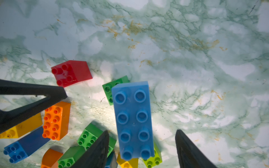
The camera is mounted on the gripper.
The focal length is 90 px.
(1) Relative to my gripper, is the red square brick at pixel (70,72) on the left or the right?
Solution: left
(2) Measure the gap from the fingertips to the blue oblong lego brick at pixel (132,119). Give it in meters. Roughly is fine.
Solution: 0.03 m
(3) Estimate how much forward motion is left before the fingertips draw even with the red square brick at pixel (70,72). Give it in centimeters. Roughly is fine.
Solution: 7 cm
